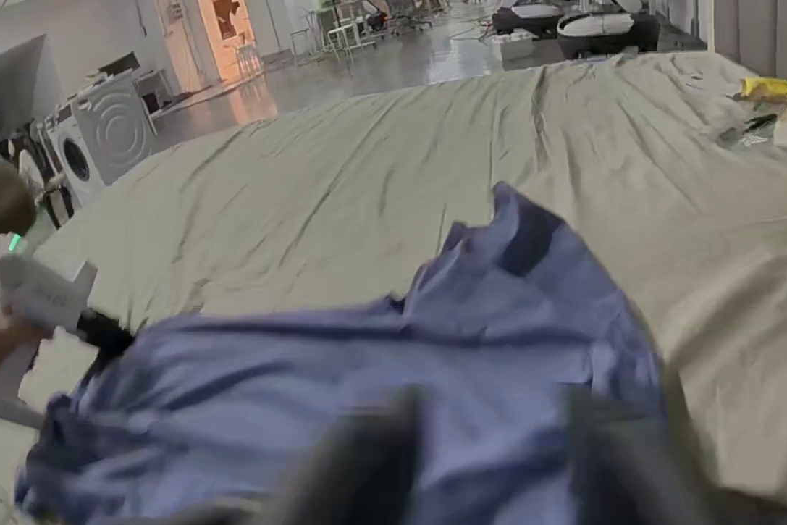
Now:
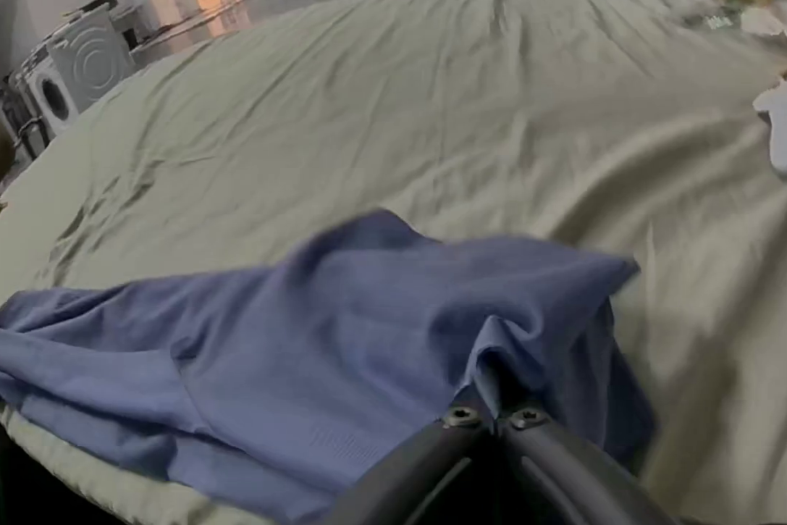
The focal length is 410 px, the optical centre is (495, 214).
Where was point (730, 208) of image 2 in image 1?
[784, 358]
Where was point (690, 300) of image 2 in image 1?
[757, 460]
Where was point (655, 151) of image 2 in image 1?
[715, 304]
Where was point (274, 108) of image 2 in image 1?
[322, 233]
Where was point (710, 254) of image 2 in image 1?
[770, 410]
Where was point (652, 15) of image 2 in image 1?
[687, 130]
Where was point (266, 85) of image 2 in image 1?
[309, 201]
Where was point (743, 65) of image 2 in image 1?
[779, 184]
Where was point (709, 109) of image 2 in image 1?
[758, 246]
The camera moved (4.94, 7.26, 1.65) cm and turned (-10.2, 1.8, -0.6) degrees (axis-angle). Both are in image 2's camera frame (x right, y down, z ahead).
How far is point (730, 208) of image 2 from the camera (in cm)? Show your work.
Same point in image 1: (784, 358)
Lens distortion: too large to triangulate
Estimated depth ≈ 26.5 cm
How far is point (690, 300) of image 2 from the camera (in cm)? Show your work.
Same point in image 1: (757, 460)
Lens distortion: too large to triangulate
Estimated depth ≈ 21.7 cm
